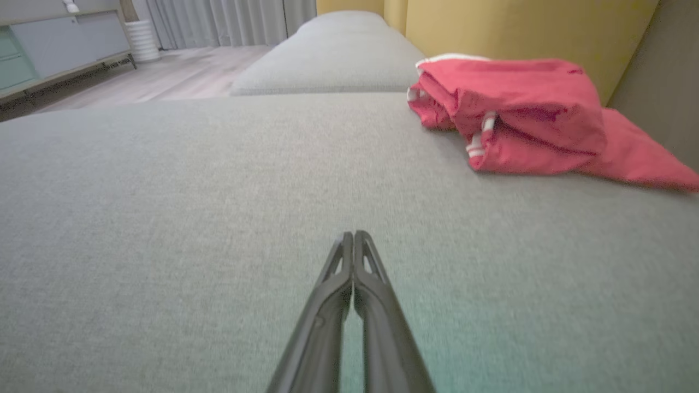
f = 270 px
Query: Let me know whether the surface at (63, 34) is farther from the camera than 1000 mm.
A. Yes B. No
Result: A
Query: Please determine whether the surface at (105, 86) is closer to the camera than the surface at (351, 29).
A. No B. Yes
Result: A
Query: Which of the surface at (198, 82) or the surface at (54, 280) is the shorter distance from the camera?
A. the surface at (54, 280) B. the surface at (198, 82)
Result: A
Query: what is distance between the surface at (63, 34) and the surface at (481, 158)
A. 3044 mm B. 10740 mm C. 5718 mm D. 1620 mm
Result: A
